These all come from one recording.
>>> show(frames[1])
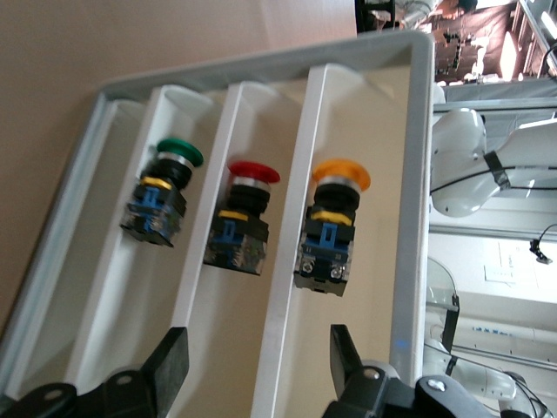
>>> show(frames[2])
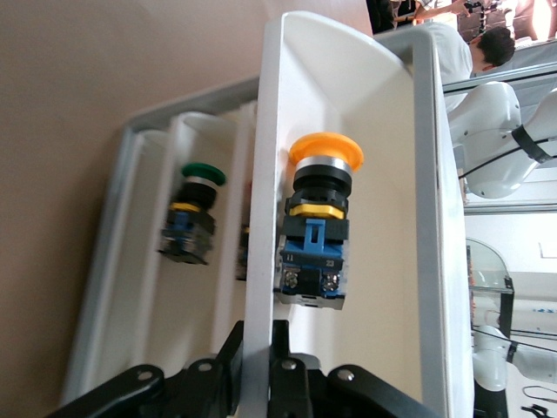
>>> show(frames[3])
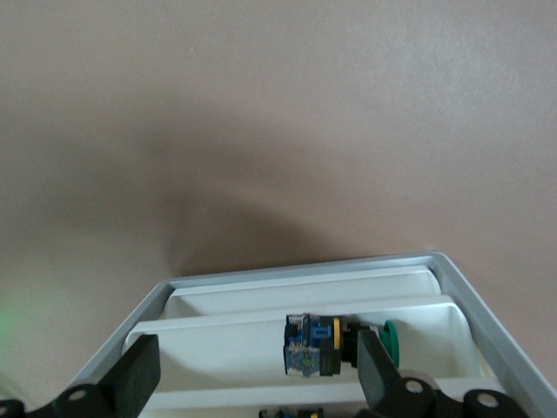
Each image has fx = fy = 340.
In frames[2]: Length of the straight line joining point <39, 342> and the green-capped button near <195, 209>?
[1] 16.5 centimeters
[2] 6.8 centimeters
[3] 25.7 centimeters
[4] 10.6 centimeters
[1] 16.5 centimeters
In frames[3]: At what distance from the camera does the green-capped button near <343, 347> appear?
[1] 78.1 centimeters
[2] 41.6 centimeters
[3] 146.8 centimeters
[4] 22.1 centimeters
[4] 22.1 centimeters
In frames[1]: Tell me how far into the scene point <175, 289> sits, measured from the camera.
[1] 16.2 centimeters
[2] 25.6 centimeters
[2] 25.6 centimeters
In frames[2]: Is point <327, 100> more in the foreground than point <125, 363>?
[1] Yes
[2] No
[1] Yes
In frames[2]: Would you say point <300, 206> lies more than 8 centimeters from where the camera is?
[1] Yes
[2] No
[1] Yes
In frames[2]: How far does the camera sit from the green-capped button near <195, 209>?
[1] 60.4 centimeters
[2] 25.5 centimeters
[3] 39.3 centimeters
[2] 25.5 centimeters
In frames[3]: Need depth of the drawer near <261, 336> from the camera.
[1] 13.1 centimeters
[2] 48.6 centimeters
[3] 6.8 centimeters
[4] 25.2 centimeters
[4] 25.2 centimeters
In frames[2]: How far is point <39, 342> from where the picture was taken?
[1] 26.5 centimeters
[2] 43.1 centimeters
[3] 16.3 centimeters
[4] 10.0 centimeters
[1] 26.5 centimeters
